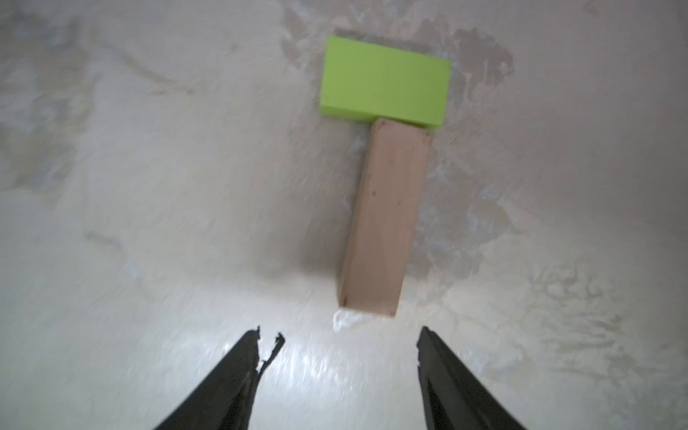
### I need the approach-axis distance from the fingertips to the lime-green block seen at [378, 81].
Approximately 63 mm.

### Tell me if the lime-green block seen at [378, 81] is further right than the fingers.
yes

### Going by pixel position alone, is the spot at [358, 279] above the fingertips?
Yes.

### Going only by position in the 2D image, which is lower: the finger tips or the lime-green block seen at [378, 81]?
The finger tips.

